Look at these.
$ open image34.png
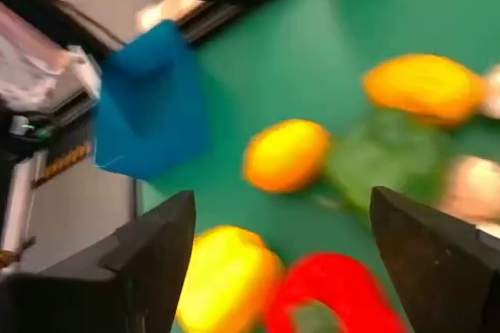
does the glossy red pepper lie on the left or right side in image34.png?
Right.
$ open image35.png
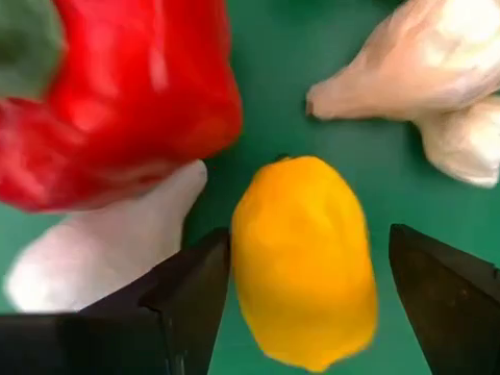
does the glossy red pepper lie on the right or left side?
Left.
